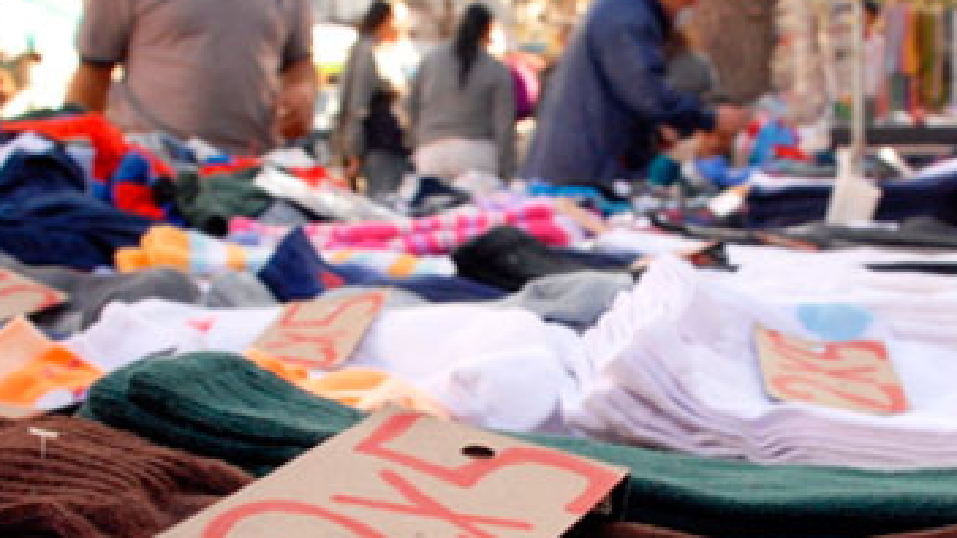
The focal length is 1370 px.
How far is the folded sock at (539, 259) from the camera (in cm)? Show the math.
Endpoints: (451, 255), (629, 264)
Physical size ≈ 29.7 cm
Apparent size = √((629 − 451)² + (264 − 255)²) = 178 px
Depth = focal length × physical size / apparent size = 1370 × 29.7 / 178 = 228.6 cm
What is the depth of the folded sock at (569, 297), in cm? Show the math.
Endpoints: (503, 299), (617, 299)
Physical size ≈ 15.7 cm
Apparent size = 617 − 503 = 114 px
Depth = focal length × physical size / apparent size = 1370 × 15.7 / 114 = 188.7 cm
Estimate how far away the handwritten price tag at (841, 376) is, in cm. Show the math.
Endpoints: (757, 363), (901, 380)
Physical size ≈ 16.6 cm
Apparent size = √((901 − 757)² + (380 − 363)²) = 145 px
Depth = focal length × physical size / apparent size = 1370 × 16.6 / 145 = 156.8 cm
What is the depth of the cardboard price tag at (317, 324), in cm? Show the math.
Endpoints: (248, 348), (387, 295)
Physical size ≈ 18.7 cm
Apparent size = √((387 − 248)² + (348 − 295)²) = 149 px
Depth = focal length × physical size / apparent size = 1370 × 18.7 / 149 = 171.9 cm
